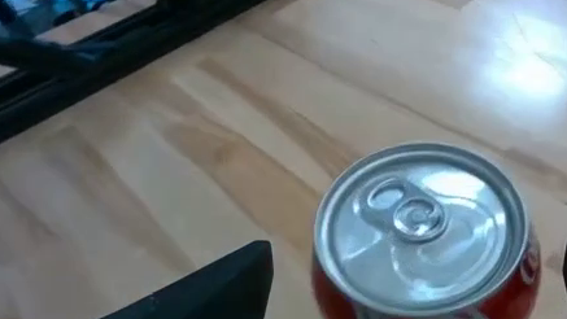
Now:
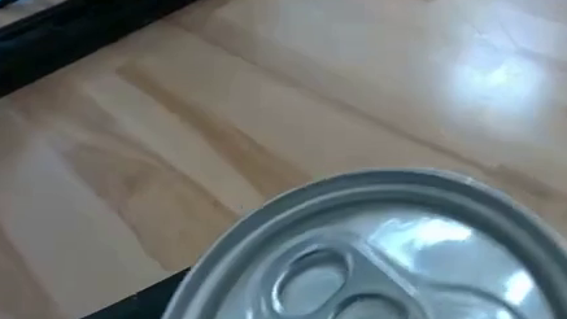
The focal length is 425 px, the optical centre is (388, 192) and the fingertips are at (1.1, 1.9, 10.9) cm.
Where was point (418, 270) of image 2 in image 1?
[440, 191]
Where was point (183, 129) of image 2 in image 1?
[257, 113]
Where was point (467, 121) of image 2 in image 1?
[486, 111]
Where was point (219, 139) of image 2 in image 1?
[287, 123]
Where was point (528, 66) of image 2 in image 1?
[542, 67]
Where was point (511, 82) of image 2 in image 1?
[526, 80]
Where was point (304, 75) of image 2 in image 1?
[351, 71]
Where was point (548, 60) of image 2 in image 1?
[559, 61]
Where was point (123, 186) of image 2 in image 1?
[213, 157]
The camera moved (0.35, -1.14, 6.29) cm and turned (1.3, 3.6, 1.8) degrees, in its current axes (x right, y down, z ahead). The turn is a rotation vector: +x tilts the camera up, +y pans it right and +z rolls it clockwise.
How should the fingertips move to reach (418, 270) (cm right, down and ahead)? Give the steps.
Same point in image 1: (440, 191)
Lens distortion: small
Corrected for the turn = (440, 191) rotated by (-1.3, -3.6, -1.8) degrees = (413, 199)
Shift in y = 199 - 270 = -71 px
Pixels from centre = 199 - 192 = 7 px
Depth = (focal length * move down - pixels from centre * move ahead) / shift = (425 * (-1.14) - 7 * 6.29) / (-71) = (-484.5 - 44.03) / (-71) = -528.53 / (-71) = 7.4 cm
Right of the camera = (x - centre x) * depth / focal length = (418 - 388) * 7.4 / 425 = 0.5 cm
Down from the camera = (y - centre y) * depth / focal length = (270 - 192) * 7.4 / 425 = 1.4 cm
From the fingertips = (right, down, depth) - fingertips = (0.5, 1.4, 7.4) - (1.1, 1.9, 10.9) = (-0.6, -0.5, -3.5) cm
Is that point where the fingertips would close? maybe
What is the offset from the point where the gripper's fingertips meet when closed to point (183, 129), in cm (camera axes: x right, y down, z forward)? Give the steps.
Same point in image 1: (257, 113)
Lens distortion: small
Corrected for the turn = (257, 113) rotated by (-1.3, -3.6, -1.8) degrees = (225, 126)
Shift in x = 225 - 183 = 42 px
Pixels from centre = 225 - 388 = -163 px
Depth = (focal length * move right - pixels from centre * move ahead) / shift = (425 * 0.35 - (-163) * 6.29) / 42 = (148.75 - (-1025.27)) / 42 = 1174.02 / 42 = 28.0 cm
Right of the camera = (x - centre x) * depth / focal length = (183 - 388) * 28.0 / 425 = -13.5 cm
Down from the camera = (y - centre y) * depth / focal length = (129 - 192) * 28.0 / 425 = -4.2 cm
From the fingertips = (right, down, depth) - fingertips = (-13.5, -4.2, 28.0) - (1.1, 1.9, 10.9) = (-14.6, -6.1, 17.1) cm
Is that point where the fingertips would close? no
